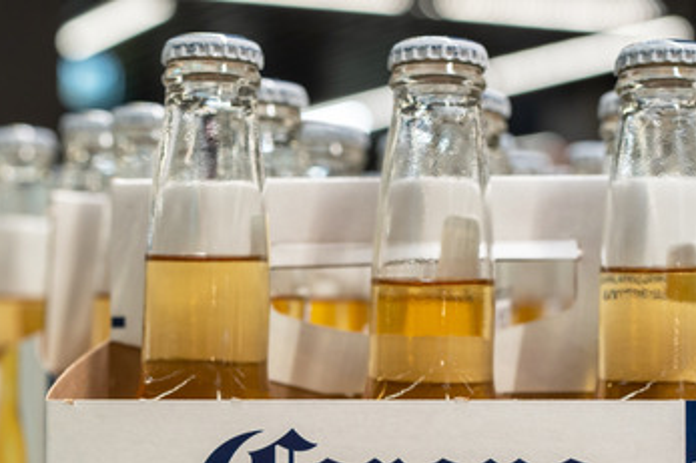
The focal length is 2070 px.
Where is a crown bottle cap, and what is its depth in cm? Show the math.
Position in the image: (213, 49)
Endpoints: (163, 47), (263, 51)
Size in the image = sqrt((263 - 163)^2 + (51 - 47)^2) = 100 px
Actual size ≈ 2.9 cm
Distance from the camera = focal length * actual size / size in the image = 2070 * 2.9 / 100 = 60.0 cm
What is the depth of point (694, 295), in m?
0.61
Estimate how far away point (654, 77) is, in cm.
60.4
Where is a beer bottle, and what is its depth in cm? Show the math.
Position in the image: (209, 229)
Endpoints: (201, 397), (213, 37)
Size in the image = sqrt((213 - 201)^2 + (397 - 37)^2) = 360 px
Actual size ≈ 10.8 cm
Distance from the camera = focal length * actual size / size in the image = 2070 * 10.8 / 360 = 62.1 cm
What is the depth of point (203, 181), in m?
0.62
